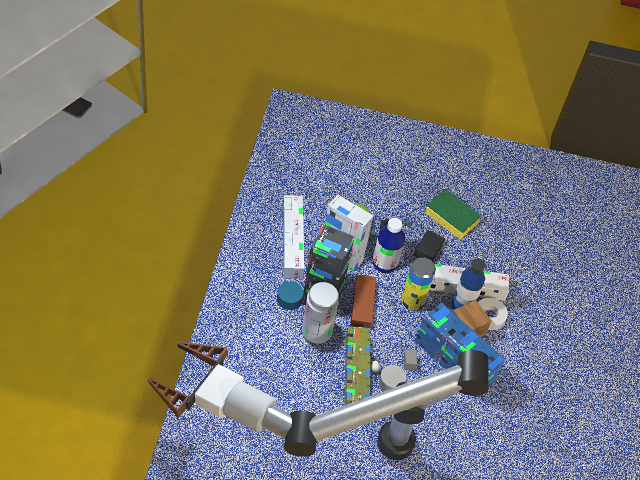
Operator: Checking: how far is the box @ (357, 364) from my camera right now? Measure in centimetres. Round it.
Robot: 222 centimeters
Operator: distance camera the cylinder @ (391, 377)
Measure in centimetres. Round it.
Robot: 221 centimeters
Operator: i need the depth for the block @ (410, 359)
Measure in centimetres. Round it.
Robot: 225 centimeters
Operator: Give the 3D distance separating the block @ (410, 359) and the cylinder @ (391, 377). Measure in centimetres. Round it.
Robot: 7 centimeters
